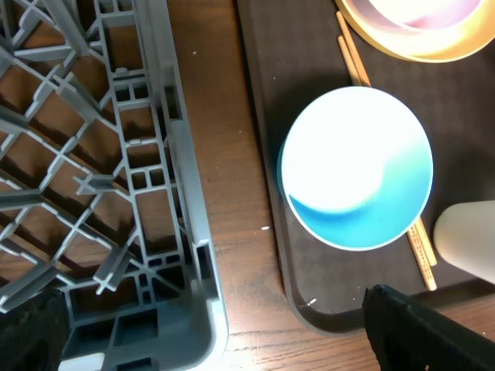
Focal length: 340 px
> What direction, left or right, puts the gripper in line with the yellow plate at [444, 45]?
right
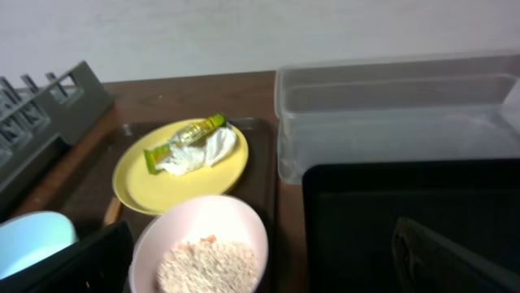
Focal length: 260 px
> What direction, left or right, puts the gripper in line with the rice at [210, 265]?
left
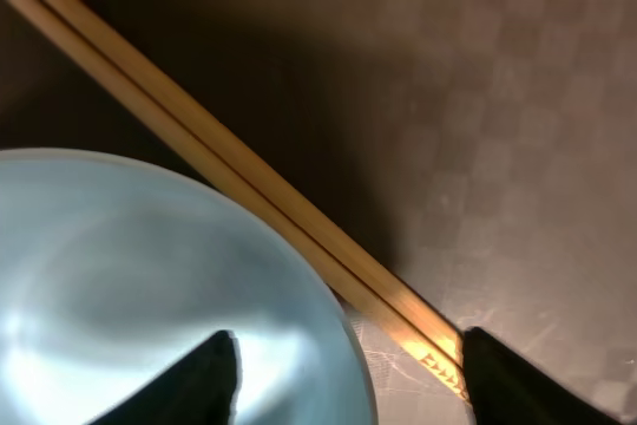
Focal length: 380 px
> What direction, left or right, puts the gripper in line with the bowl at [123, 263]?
left
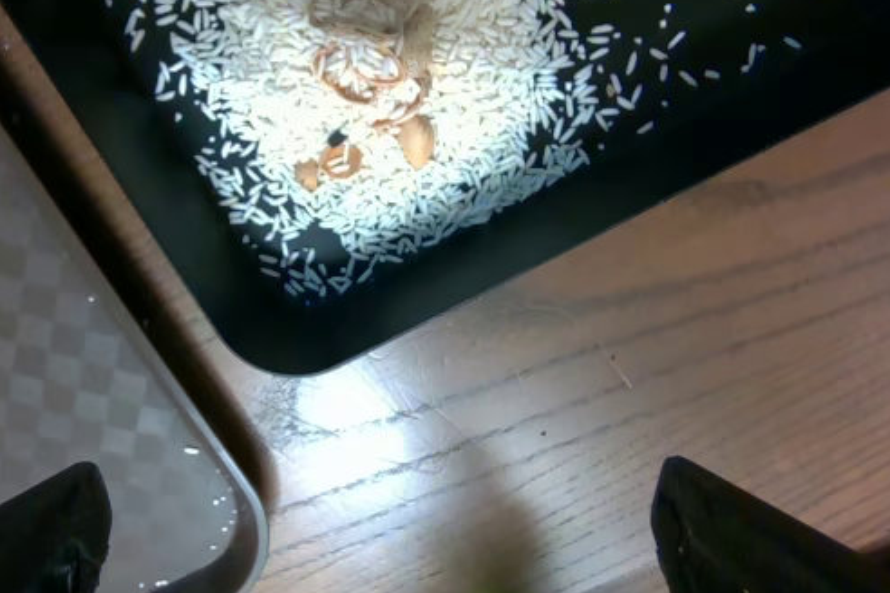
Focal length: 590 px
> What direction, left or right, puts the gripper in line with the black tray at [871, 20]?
right
